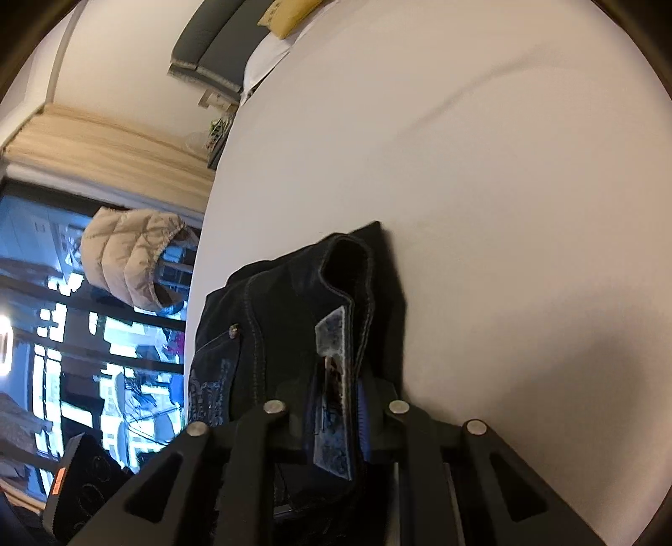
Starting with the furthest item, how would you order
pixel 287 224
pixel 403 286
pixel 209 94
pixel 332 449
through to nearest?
1. pixel 209 94
2. pixel 287 224
3. pixel 403 286
4. pixel 332 449

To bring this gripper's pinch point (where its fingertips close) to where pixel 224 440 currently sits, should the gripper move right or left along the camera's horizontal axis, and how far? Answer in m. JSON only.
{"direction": "left", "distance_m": 0.036}

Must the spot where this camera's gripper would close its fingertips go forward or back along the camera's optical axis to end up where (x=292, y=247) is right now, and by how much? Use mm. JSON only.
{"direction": "forward", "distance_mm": 85}

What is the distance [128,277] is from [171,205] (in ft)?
2.69

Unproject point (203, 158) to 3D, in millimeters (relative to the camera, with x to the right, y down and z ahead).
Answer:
(-1133, -1101, 1748)

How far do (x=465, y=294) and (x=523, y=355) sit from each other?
0.04 m

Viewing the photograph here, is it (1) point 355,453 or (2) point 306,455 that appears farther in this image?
(1) point 355,453

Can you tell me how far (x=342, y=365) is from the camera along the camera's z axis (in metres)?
0.10

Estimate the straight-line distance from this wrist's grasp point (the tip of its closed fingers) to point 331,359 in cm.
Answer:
2.3

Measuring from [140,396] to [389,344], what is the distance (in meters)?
2.97

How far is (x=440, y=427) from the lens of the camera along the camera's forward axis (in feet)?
0.22

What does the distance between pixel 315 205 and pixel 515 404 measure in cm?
19.4

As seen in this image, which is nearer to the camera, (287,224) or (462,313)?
(462,313)

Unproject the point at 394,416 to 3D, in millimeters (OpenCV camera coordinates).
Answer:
(18, 41, 74)

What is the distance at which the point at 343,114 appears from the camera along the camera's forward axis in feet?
0.70

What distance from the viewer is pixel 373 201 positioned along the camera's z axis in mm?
155

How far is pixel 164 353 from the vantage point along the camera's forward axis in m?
2.27

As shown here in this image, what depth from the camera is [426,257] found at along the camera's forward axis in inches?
4.71

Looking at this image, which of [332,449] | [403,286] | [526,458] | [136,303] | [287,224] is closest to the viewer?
[526,458]

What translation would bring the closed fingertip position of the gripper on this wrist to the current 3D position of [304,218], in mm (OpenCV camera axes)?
(-29, -97, 83)

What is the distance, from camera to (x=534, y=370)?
7.2 centimetres

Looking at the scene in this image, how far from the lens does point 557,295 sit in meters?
0.07

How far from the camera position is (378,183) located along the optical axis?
0.16 metres

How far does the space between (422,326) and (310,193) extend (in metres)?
0.16

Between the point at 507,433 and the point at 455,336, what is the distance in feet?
0.16

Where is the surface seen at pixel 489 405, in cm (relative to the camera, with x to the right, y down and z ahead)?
(6.1, 4.6, 8.1)
